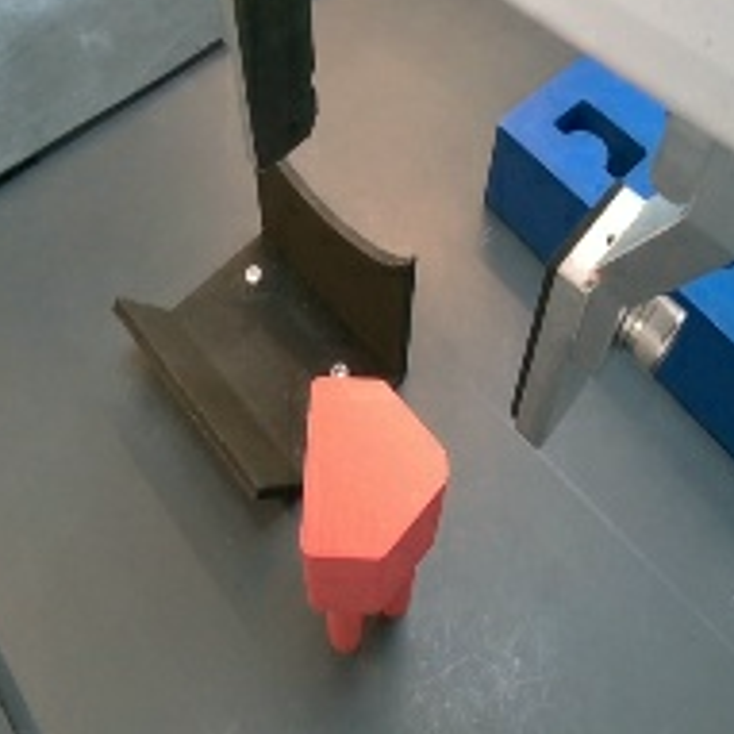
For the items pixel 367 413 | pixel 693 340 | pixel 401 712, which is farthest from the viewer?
pixel 693 340

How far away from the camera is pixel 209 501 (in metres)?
0.305

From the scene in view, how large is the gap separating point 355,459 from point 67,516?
0.586 ft

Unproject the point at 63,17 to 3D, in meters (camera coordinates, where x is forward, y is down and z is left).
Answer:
(0.418, -0.184, 0.213)

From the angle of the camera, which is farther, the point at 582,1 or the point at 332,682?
the point at 332,682

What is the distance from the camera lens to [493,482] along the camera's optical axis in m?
0.313

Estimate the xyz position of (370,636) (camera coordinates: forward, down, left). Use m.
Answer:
(0.277, 0.094, -0.002)

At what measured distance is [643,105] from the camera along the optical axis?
1.231ft

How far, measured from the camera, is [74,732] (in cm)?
25.7

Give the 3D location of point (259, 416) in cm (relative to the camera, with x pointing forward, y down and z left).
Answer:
(32.0, 2.0, 5.7)

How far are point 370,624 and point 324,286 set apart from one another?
14.5 centimetres

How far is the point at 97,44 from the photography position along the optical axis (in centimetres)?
42.9

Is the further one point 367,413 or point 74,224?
point 74,224

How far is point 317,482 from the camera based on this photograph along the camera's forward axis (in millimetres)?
201

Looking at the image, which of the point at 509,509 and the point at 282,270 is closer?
the point at 509,509

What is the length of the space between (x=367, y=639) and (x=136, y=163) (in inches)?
11.50

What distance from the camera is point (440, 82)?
462mm

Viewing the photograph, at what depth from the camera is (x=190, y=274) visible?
1.222ft

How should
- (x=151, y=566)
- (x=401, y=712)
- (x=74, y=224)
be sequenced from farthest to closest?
(x=74, y=224) > (x=151, y=566) > (x=401, y=712)

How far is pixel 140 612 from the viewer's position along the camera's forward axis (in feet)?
0.920

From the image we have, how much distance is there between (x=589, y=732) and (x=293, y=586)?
142 millimetres

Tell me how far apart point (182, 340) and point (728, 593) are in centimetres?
29.6

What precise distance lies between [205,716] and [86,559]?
8.5 centimetres
